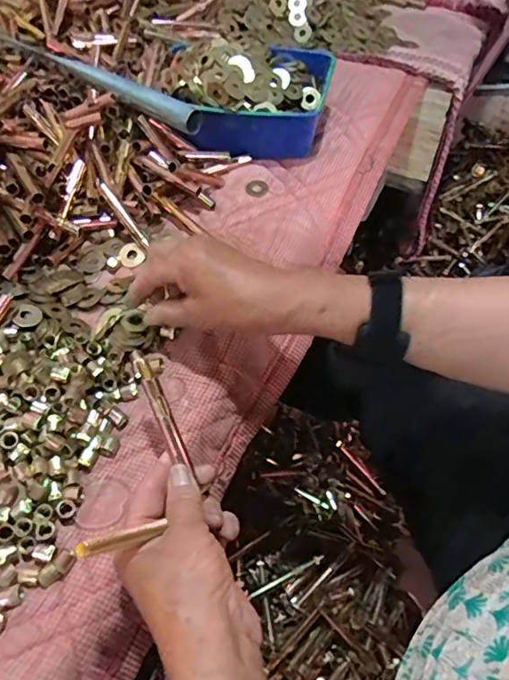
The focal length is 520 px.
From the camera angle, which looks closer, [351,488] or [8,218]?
[8,218]

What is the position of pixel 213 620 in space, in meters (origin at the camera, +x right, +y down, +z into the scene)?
(-0.021, 0.145, 0.268)

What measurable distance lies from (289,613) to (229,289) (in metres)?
0.411

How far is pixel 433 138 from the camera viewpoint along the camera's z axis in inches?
30.80

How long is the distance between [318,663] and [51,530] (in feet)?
1.275

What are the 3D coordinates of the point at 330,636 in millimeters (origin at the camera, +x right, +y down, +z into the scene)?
(87, 341, 594)

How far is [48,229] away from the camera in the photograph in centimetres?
49.5

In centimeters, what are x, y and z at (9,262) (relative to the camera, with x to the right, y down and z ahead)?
(-21.8, -6.9, 46.2)

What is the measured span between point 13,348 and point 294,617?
423mm

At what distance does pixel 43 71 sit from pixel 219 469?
586 millimetres

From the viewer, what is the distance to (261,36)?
77.2cm

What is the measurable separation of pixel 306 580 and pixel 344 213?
0.427 metres

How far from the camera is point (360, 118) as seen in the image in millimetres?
649

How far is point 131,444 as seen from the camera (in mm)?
400

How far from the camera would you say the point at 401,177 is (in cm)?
84.6

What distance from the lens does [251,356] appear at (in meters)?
0.458

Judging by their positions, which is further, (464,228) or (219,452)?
(464,228)

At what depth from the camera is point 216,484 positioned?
43.1cm

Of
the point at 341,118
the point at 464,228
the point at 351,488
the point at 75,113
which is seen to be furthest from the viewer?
the point at 464,228

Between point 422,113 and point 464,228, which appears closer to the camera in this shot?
point 422,113

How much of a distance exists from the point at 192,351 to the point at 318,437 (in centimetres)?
41.8

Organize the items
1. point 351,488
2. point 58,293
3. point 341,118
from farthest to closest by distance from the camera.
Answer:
1. point 351,488
2. point 341,118
3. point 58,293

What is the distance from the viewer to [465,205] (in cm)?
110.4
